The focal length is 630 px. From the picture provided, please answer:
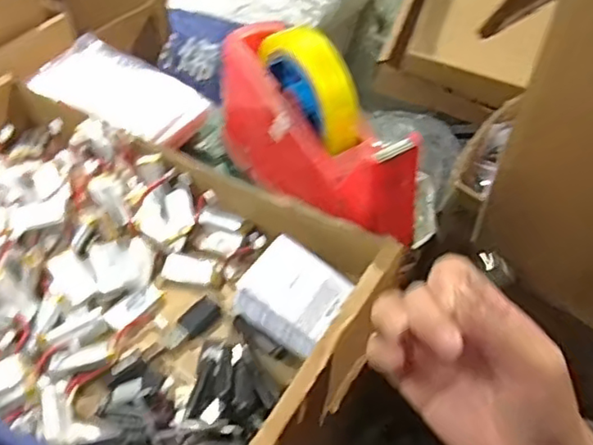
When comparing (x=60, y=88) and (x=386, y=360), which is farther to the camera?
(x=60, y=88)

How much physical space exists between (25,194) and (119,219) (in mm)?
83

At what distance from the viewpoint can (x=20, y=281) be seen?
41.6 centimetres

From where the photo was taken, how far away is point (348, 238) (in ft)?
1.405

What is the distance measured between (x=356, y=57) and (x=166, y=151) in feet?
3.108

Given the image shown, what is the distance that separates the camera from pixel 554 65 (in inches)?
18.87

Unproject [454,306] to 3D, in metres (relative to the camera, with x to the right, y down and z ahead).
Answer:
(0.072, 0.038, 0.285)

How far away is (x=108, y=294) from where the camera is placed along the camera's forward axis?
1.422 ft

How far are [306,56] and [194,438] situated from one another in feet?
0.855

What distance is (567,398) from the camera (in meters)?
0.299

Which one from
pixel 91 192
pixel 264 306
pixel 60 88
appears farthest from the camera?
pixel 60 88

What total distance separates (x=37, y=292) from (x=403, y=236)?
258 millimetres

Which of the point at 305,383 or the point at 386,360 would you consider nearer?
the point at 386,360

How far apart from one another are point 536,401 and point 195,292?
0.244m

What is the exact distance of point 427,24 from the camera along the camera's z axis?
101.8 cm

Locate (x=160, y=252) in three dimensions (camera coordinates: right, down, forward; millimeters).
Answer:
(-101, 22, 464)

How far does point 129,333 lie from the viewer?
1.409 ft

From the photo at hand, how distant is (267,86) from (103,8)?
3.339 ft

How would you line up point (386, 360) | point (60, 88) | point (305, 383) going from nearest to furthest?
1. point (386, 360)
2. point (305, 383)
3. point (60, 88)

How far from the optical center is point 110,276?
0.436 meters

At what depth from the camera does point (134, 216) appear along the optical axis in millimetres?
476

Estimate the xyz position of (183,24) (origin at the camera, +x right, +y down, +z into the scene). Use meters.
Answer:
(-0.218, -0.381, 1.201)

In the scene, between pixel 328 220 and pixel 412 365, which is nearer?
pixel 412 365
